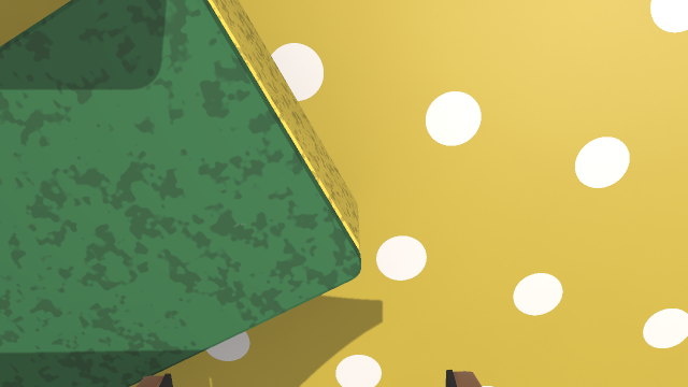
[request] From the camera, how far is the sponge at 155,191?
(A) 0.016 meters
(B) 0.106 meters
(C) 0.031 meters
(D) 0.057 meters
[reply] (B) 0.106 meters
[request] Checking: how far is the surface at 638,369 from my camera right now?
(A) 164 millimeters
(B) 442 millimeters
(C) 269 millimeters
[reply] (A) 164 millimeters
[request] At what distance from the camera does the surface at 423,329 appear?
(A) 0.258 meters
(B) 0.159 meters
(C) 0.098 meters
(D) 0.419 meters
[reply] (B) 0.159 meters
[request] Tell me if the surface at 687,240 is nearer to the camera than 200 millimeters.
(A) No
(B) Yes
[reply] (B) Yes
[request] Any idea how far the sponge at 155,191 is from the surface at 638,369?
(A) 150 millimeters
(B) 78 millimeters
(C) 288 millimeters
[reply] (A) 150 millimeters
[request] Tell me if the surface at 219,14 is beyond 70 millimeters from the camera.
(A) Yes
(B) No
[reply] (A) Yes
